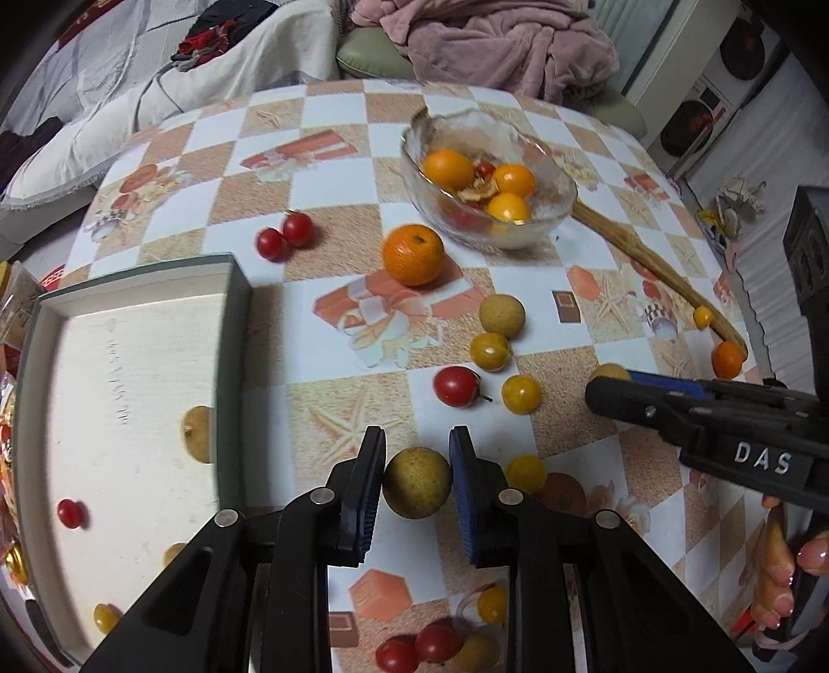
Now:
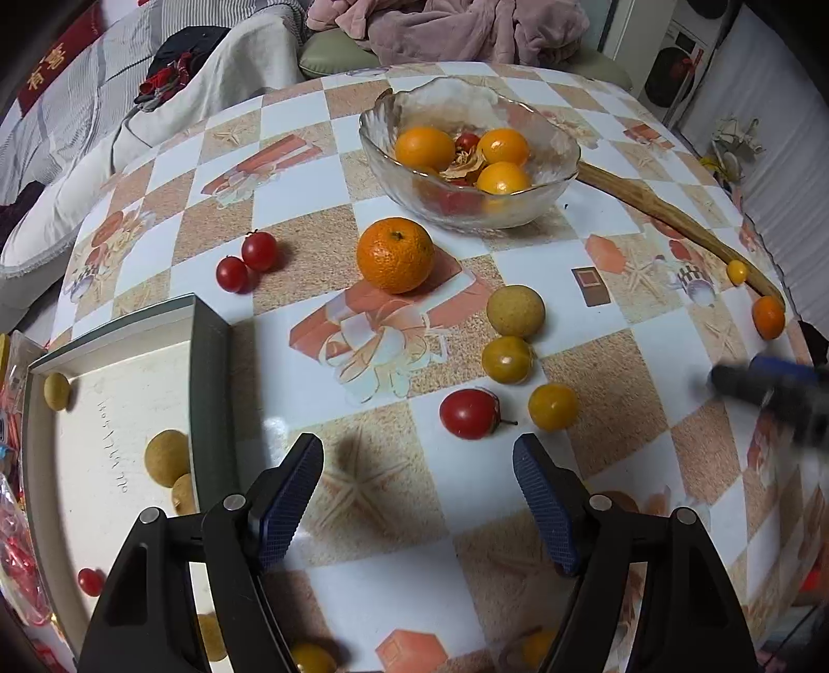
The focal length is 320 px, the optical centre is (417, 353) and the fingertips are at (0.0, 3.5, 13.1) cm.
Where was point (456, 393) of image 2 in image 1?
[448, 368]
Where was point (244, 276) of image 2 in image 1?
[280, 247]
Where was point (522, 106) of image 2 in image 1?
[536, 147]
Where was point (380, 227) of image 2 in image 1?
[407, 230]
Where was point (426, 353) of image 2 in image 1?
[425, 337]
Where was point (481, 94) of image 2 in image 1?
[504, 129]
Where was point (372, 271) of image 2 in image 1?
[395, 263]
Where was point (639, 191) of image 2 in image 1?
[625, 235]
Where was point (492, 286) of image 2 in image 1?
[485, 293]
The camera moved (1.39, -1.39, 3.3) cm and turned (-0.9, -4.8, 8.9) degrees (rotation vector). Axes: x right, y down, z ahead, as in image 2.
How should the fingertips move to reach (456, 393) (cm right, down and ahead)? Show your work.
Same point in image 1: (448, 368)
Lens distortion: small
With the camera's turn undone = (448, 368) rotated by (0.9, 4.8, -8.9) degrees = (477, 356)
Disparity in y = 356 − 393 = -37 px
Pixels from centre = 356 − 353 = 3 px
Depth = (focal length × move down − pixels from centre × move ahead) / disparity = (320 × (-1.39) − 3 × 3.3) / (-37) = (-444.8 − 9.9) / (-37) = -454.7 / (-37) = 12.3 cm
Right of the camera = (x − centre x) × depth / focal length = (456 − 417) × 12.3 / 320 = 1.5 cm
Down from the camera = (y − centre y) × depth / focal length = (393 − 353) × 12.3 / 320 = 1.5 cm
From the fingertips = (right, down, depth) − fingertips = (1.5, 1.5, 12.3) − (0.0, 3.5, 13.1) = (1.5, -2.0, -0.8) cm
Between the fingers? no
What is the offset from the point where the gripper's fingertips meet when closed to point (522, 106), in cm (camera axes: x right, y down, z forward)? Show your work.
Same point in image 1: (536, 147)
Lens distortion: too large to triangulate
Estimated depth ≈ 16.1 cm
Right of the camera ≈ 7.1 cm
Down from the camera ≈ -16.8 cm
From the fingertips = (right, down, depth) − fingertips = (7.1, -16.8, 16.1) − (0.0, 3.5, 13.1) = (7.1, -20.3, 3.0) cm
Between the fingers? no
